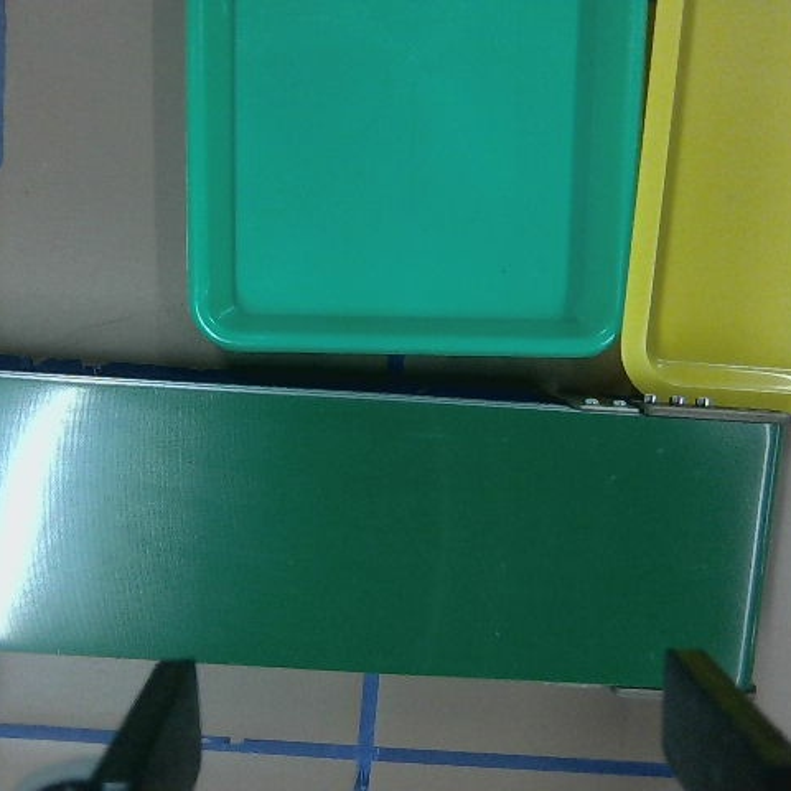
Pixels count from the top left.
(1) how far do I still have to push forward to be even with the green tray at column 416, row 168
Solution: 310 mm
